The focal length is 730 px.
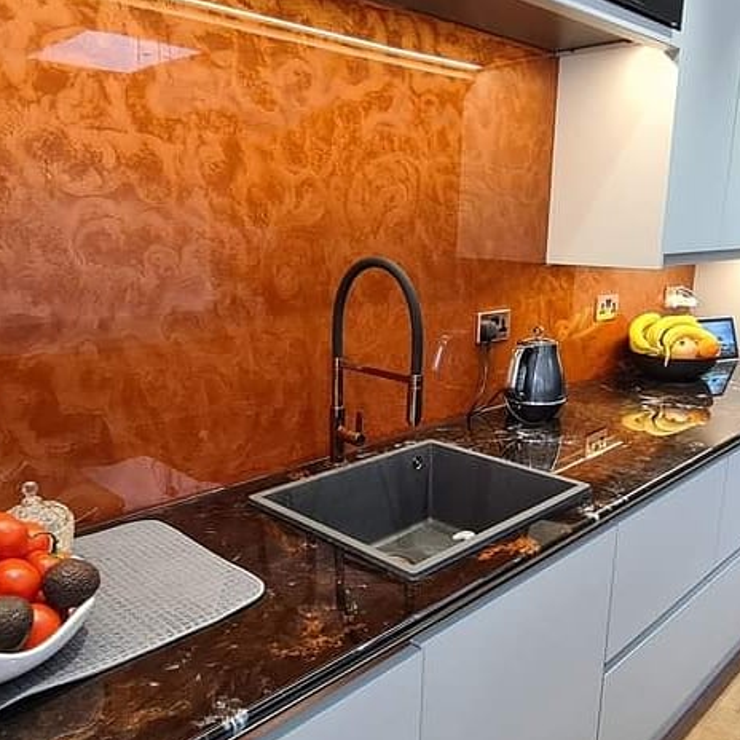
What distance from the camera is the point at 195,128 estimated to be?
1349 millimetres

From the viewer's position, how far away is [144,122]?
4.21 ft

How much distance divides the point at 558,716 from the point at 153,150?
1.30 m

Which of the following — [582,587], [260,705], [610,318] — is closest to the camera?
[260,705]

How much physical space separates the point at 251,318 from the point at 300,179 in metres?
0.31

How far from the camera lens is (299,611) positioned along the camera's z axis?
104cm

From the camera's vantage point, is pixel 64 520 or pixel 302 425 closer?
pixel 64 520

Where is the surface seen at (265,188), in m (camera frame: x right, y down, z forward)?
(-0.21, -0.36, 1.47)

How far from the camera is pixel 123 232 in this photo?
1.28m

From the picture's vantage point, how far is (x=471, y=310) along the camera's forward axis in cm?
202

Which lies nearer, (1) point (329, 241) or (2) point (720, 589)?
(1) point (329, 241)

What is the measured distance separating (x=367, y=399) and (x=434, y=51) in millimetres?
858

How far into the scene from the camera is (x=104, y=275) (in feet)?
4.16

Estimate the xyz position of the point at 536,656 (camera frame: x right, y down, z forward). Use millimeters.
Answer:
(299, 514, 1298)

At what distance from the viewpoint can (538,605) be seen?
1267 millimetres

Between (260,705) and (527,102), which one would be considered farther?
(527,102)

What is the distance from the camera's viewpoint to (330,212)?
1608 millimetres

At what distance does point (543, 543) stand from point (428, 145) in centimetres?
103

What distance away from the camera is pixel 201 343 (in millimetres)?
1421

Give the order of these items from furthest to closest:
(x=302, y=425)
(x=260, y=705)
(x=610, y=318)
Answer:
(x=610, y=318) → (x=302, y=425) → (x=260, y=705)

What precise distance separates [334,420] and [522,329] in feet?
2.78

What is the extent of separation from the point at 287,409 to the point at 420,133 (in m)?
0.75

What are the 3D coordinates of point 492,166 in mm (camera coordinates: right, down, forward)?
(331, -551, 1984)
